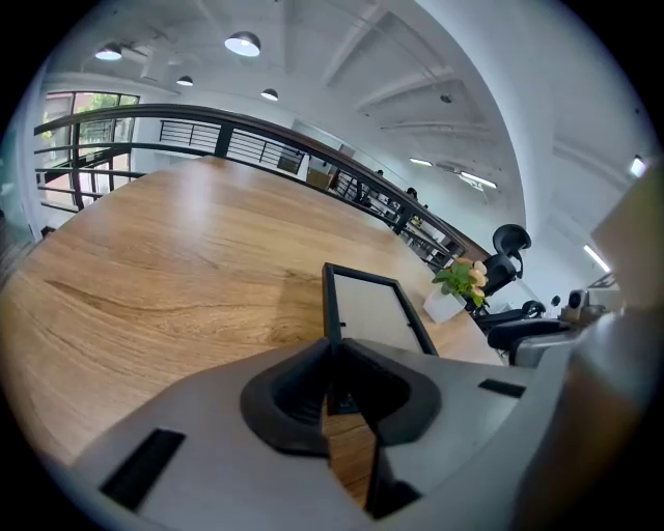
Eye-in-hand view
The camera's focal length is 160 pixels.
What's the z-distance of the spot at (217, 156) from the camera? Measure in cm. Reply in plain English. The camera sees the spot at (217, 156) at a depth of 59.0 cm.
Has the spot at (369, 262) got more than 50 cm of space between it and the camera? No
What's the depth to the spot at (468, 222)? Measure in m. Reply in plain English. The camera is separated from the spot at (468, 222) by 3.874 m.
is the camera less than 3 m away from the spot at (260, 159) No
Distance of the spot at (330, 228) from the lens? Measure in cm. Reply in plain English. The spot at (330, 228) appears at a camera distance of 40.7 cm.
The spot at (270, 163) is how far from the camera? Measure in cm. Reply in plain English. From the viewpoint of this photo, the spot at (270, 163) is 464.0 cm away.
